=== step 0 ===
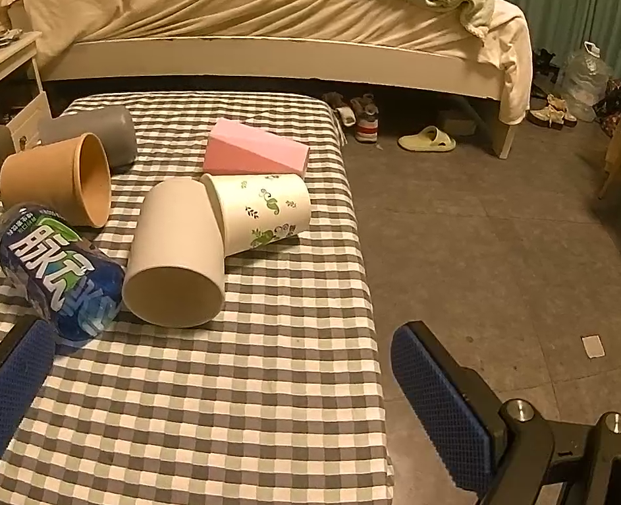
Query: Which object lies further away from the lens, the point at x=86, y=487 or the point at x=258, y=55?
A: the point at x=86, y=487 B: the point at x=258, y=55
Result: B
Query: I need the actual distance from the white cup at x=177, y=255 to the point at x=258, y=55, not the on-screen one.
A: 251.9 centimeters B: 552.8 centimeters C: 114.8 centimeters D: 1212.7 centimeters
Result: C
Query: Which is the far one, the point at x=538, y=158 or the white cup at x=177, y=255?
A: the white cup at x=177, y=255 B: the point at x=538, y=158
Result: B
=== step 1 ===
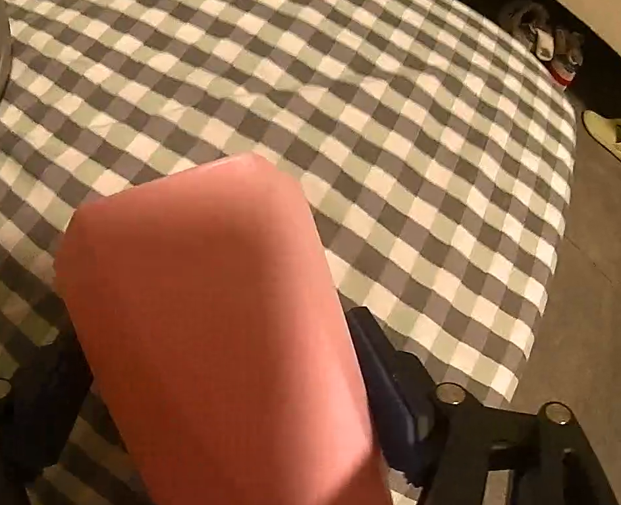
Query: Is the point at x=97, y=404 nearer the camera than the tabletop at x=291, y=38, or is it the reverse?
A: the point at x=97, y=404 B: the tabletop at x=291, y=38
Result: A
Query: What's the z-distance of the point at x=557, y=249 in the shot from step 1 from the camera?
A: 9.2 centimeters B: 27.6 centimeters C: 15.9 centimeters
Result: C
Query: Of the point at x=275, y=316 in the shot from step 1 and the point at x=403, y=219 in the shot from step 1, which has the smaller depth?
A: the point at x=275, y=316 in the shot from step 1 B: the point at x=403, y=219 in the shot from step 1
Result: A
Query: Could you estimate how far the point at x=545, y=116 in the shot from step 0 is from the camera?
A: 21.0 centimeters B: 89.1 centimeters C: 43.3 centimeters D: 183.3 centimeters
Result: D
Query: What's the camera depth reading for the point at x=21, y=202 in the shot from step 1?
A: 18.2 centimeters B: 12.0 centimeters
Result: B
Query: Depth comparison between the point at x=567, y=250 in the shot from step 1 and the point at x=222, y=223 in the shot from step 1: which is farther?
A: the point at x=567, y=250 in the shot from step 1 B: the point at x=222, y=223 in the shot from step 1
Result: A
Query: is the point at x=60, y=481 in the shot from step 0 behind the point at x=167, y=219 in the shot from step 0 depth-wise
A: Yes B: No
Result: B
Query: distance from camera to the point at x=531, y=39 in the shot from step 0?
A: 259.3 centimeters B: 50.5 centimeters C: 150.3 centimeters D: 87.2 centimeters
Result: A
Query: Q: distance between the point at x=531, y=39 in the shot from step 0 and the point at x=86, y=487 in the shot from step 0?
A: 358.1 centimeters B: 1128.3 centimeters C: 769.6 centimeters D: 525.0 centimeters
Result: A
